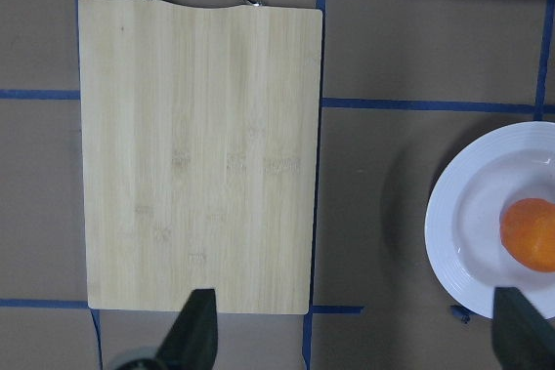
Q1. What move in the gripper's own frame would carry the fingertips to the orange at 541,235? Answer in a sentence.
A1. Shift 20.5 cm right, 6.9 cm down and 27.4 cm forward.

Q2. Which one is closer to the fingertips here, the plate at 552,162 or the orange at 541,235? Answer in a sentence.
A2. Closer one's the orange.

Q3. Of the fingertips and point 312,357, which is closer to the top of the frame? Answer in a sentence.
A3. The fingertips are nearer the top of the frame than point 312,357.

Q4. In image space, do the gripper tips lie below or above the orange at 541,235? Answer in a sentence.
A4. The gripper tips appear below the orange at 541,235 in the image.

